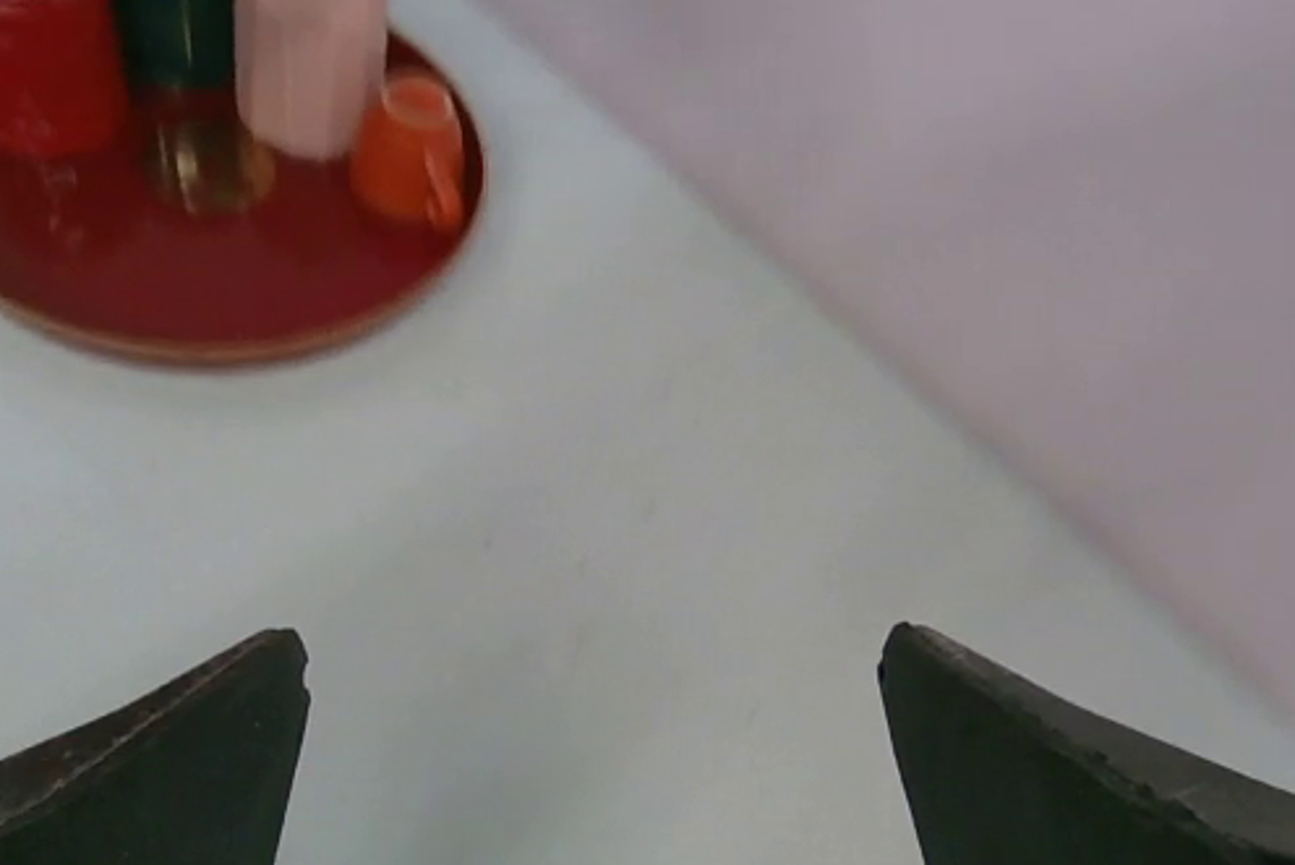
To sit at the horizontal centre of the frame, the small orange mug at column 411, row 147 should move right.
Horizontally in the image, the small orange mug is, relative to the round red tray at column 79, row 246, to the right.
